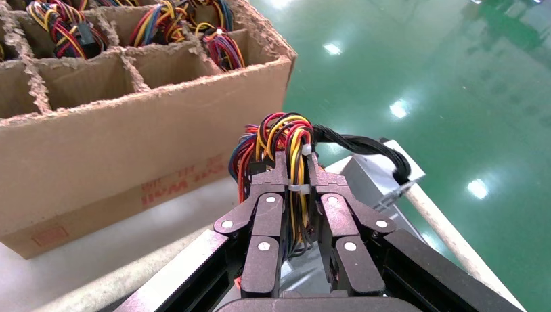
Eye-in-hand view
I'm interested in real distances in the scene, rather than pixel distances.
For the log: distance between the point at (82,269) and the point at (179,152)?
23.3 centimeters
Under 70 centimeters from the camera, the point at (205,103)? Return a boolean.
true
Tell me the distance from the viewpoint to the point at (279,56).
41.0 centimeters
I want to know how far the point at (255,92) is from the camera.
38.6 centimeters
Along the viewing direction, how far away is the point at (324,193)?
12.2 centimeters
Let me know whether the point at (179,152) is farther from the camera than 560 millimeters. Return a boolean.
false
